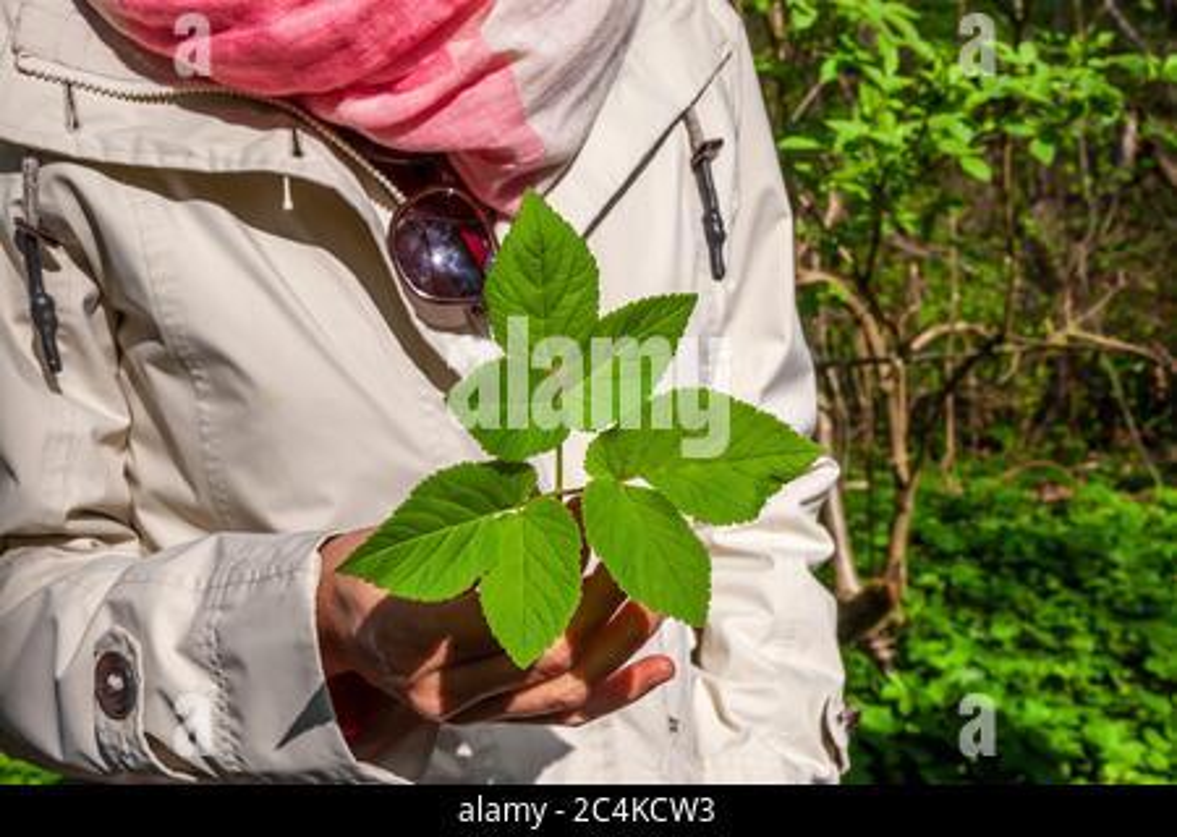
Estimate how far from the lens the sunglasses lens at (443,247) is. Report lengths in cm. 98.0 centimeters
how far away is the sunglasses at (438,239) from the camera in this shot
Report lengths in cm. 98.1 centimeters
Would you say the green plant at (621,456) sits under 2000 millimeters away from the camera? yes
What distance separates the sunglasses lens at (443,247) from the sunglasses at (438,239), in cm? 0.5 centimeters
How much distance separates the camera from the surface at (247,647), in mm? 890 millimeters
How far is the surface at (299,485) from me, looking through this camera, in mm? 972 millimeters
